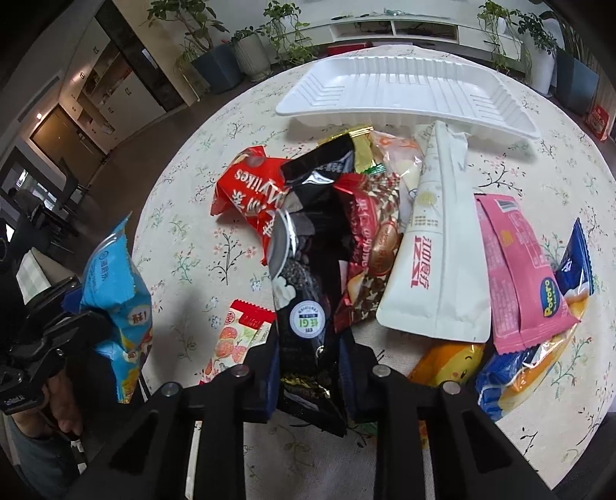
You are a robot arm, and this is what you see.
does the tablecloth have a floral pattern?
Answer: yes, it does
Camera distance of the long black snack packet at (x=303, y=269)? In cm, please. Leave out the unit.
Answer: 9.7
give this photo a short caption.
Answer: a gripper reaches for a black snack packet among colorful packages on a round table.
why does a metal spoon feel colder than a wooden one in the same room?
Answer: metal conducts heat away from your hand faster than wood does.
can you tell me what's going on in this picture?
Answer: a black gripper is at a dark packet in a pile of snack packages on a flowery round table, with a white plastic tray behind them and potted plants in the background.
